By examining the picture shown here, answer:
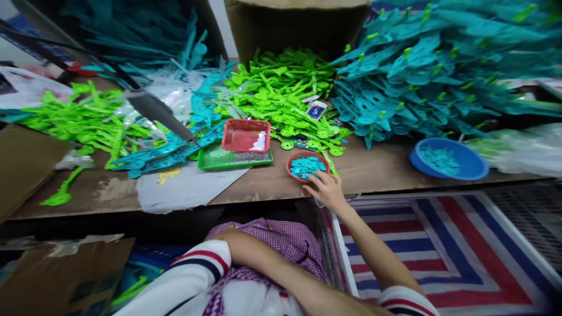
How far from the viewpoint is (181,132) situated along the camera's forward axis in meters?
0.341

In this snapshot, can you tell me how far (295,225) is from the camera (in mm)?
487

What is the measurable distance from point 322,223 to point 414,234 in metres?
0.739

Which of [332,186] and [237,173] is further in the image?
[237,173]

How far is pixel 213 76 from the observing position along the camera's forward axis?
1.902 ft

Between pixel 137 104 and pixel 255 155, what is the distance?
12.61 inches

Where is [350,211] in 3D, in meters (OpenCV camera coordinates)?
(0.190, 0.173, 0.347)

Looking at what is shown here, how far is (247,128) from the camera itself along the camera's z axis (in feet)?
1.682

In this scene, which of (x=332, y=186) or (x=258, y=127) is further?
(x=258, y=127)

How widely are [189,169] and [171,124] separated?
0.240 metres

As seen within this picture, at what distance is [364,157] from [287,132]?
0.312m

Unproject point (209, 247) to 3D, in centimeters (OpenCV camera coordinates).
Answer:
(-11.8, 21.1, 24.9)

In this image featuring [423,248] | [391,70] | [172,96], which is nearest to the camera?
[391,70]

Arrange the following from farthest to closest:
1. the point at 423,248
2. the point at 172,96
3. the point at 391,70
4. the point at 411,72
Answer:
1. the point at 423,248
2. the point at 172,96
3. the point at 411,72
4. the point at 391,70

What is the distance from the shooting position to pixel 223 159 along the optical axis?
19.41 inches

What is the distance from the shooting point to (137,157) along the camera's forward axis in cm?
45.9

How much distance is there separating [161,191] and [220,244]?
1.071ft

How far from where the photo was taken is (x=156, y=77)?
55.7cm

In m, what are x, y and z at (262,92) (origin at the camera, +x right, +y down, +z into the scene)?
(-0.053, -0.397, 0.618)

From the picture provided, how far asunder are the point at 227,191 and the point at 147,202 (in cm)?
24.1

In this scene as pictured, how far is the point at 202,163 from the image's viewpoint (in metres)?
0.470

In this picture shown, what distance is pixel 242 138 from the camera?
0.496 meters

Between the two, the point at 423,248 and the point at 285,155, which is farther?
the point at 423,248
